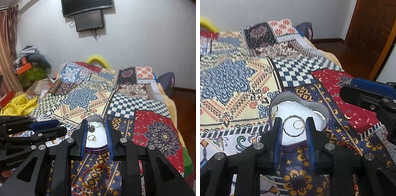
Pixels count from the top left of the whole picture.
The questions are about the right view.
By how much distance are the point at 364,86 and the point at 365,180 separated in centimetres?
10.2

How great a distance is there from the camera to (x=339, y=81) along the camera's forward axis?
1.025 ft

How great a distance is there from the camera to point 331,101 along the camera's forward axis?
0.268 metres

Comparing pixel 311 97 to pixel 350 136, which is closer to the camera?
pixel 350 136

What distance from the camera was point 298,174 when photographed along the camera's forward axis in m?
0.170

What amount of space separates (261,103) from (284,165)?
4.72 inches

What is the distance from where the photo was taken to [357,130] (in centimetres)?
22.2

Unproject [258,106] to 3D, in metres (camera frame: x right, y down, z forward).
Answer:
(-0.074, 0.017, 0.236)

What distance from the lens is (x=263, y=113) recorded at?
0.231m

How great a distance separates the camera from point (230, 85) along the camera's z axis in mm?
242

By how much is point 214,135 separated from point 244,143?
5.4cm

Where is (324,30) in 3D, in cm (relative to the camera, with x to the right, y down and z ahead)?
(40.8, -99.9, 173.1)

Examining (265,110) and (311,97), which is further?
(311,97)

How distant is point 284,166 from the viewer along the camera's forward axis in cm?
17.7

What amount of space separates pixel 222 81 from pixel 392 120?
286 mm

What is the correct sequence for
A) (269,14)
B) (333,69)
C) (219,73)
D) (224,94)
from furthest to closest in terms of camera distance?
(269,14) > (333,69) > (219,73) > (224,94)

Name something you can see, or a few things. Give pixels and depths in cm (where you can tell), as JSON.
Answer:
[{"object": "wooden door", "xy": [379, 4], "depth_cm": 116.9}, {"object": "heart-shaped purple box", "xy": [323, 114], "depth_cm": 21.6}, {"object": "silver hoop", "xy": [286, 132]}, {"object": "small gold ring", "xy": [299, 124]}]

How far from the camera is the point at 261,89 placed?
255 mm
